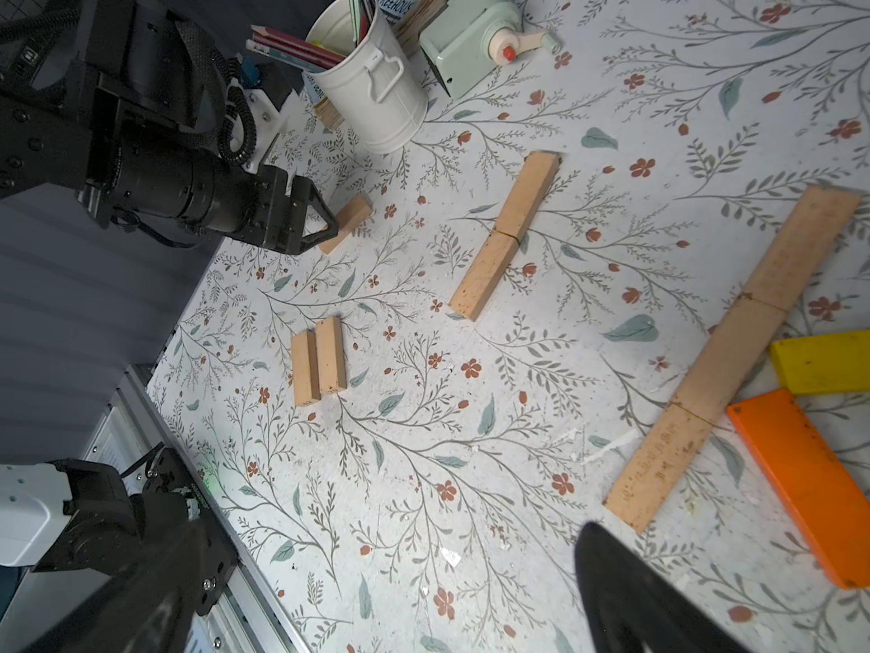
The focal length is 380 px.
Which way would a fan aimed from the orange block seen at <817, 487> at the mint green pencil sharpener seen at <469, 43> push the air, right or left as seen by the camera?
left

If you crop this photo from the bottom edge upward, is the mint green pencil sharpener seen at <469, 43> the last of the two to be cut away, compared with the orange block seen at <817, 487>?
yes

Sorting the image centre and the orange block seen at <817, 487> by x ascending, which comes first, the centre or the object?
the centre

